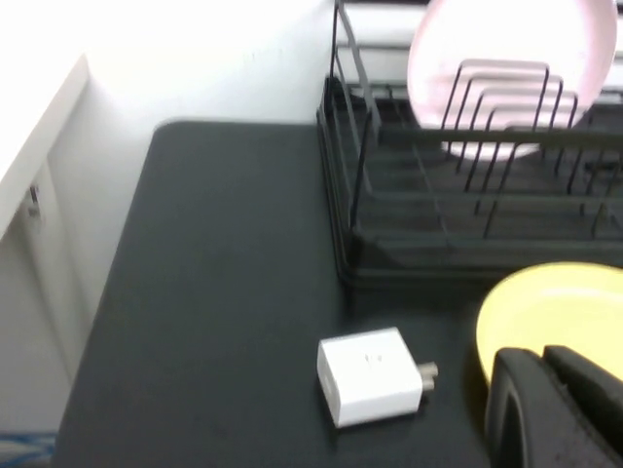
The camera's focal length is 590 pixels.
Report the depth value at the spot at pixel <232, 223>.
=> Looks like 55.0 centimetres.
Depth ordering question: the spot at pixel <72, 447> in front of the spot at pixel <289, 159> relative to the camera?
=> yep
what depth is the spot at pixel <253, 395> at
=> Approximately 39.1 centimetres.
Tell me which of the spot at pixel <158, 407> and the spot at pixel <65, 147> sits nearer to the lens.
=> The spot at pixel <158, 407> sits closer.
